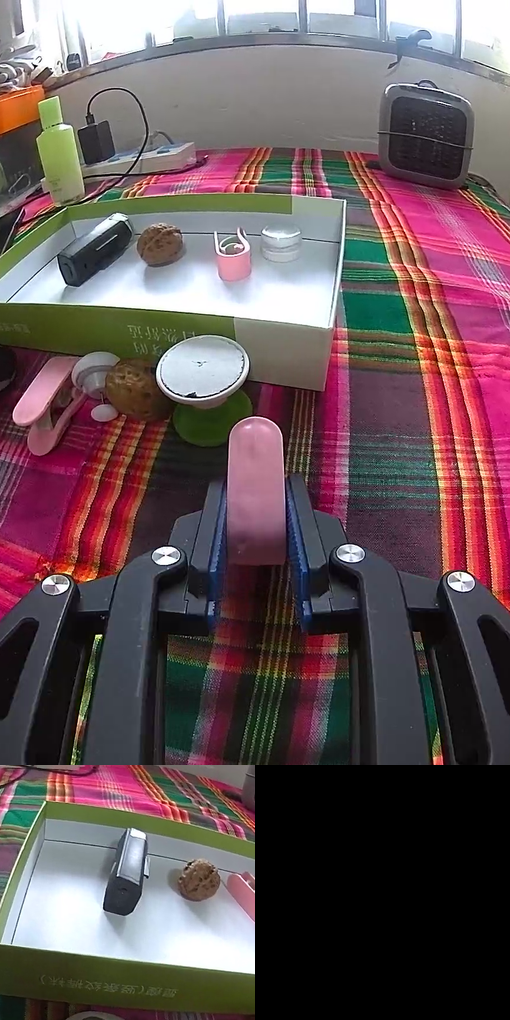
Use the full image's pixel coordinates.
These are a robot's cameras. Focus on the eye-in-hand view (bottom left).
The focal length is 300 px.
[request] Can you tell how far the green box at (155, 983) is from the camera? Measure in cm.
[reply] 11.9 cm.
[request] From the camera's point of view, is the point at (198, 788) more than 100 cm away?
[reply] No.
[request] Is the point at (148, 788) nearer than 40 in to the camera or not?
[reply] Yes.
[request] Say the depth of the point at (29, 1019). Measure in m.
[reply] 0.119 m.
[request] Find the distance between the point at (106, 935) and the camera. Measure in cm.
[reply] 16.6 cm.
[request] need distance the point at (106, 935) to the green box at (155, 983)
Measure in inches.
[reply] 2.1 in.
